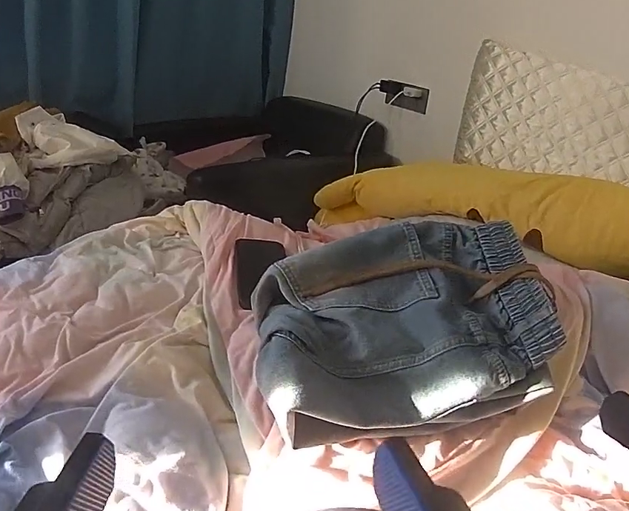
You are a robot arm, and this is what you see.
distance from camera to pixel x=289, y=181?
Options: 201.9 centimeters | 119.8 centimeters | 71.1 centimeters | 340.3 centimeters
119.8 centimeters
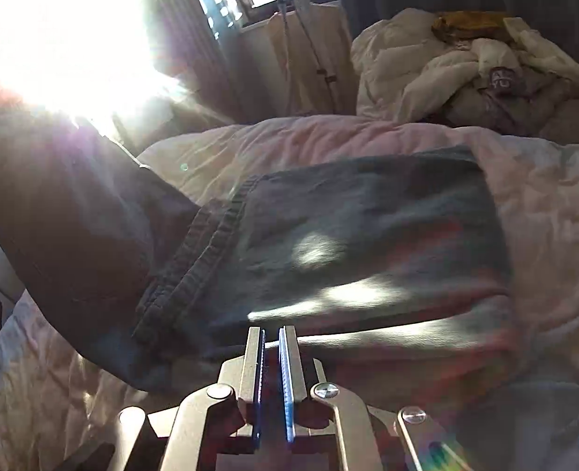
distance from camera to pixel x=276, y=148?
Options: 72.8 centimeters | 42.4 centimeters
42.4 centimeters
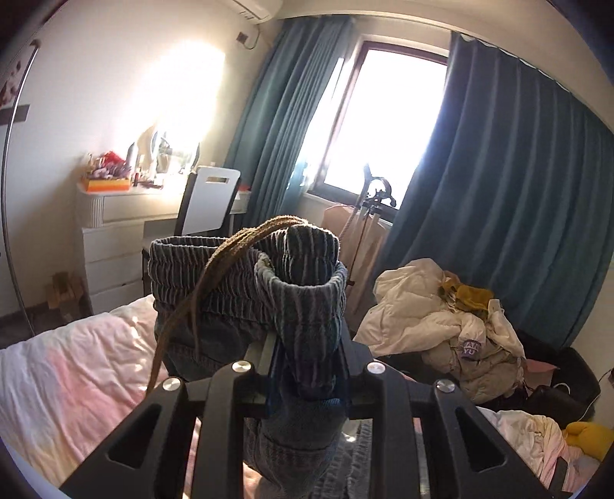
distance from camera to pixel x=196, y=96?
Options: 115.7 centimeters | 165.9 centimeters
115.7 centimeters
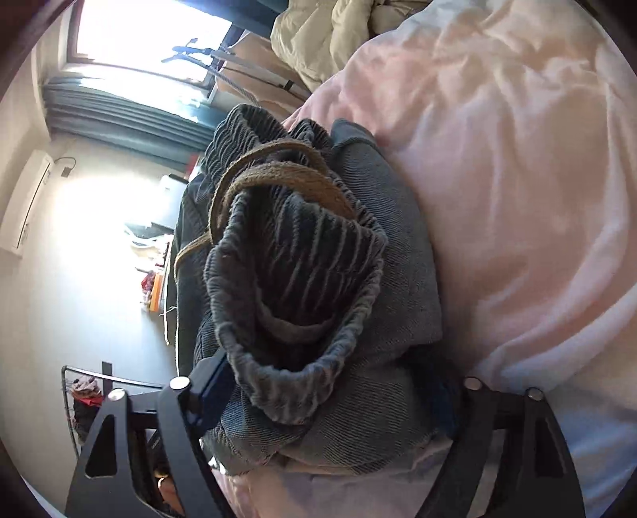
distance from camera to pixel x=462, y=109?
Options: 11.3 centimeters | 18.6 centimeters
11.3 centimeters
